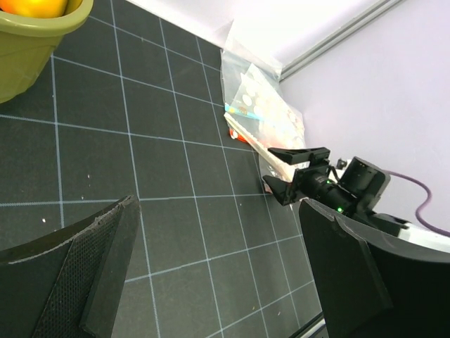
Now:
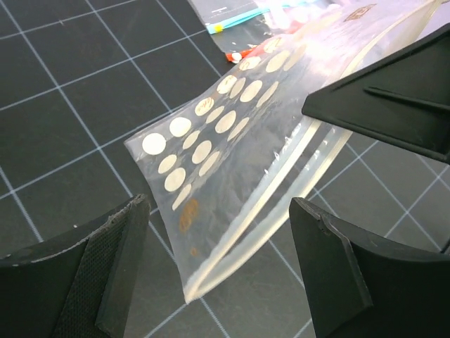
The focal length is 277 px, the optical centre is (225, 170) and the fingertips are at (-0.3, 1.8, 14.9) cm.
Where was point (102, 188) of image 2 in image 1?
[119, 161]
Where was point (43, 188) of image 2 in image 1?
[78, 135]
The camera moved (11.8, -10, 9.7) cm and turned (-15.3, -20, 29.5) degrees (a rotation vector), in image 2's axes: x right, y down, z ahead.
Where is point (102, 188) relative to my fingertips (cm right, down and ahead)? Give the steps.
In image 1: (119, 161)
Lens distortion: small
Corrected for the turn = (119, 161) rotated by (15.3, 20, -29.5) degrees = (206, 118)
Parallax in x = 206 − 102 = 104 px
Pixels from centre = 206 − 225 = -19 px
Depth = (focal length × move right − pixels from centre × move ahead) ÷ parallax = (277 × 11.8 − (-19) × 9.7) ÷ 104 = (3268.6 − (-184.3)) ÷ 104 = 3452.9 ÷ 104 = 33.2 cm
Right of the camera ≈ -14.9 cm
Down from the camera ≈ 2.2 cm
Offset = (right, down, depth) − fingertips = (-14.9, 2.2, 33.2) − (-0.3, 1.8, 14.9) = (-14.6, 0.4, 18.3) cm
Between the fingers? no
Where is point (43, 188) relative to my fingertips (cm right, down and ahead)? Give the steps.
In image 1: (78, 135)
Lens distortion: small
Corrected for the turn = (78, 135) rotated by (15.3, 20, -29.5) degrees = (164, 117)
Parallax in x = 164 − 43 = 121 px
Pixels from centre = 164 − 225 = -61 px
Depth = (focal length × move right − pixels from centre × move ahead) ÷ parallax = (277 × 11.8 − (-61) × 9.7) ÷ 121 = (3268.6 − (-591.7)) ÷ 121 = 3860.3 ÷ 121 = 31.9 cm
Right of the camera ≈ -21.2 cm
Down from the camera ≈ 2.1 cm
Offset = (right, down, depth) − fingertips = (-21.2, 2.1, 31.9) − (-0.3, 1.8, 14.9) = (-20.9, 0.3, 17.0) cm
Between the fingers? no
